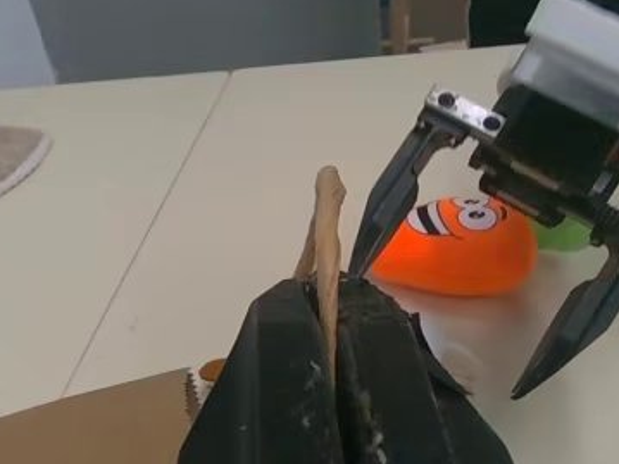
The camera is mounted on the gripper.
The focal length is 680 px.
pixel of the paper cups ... Not in frame
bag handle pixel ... <323, 230>
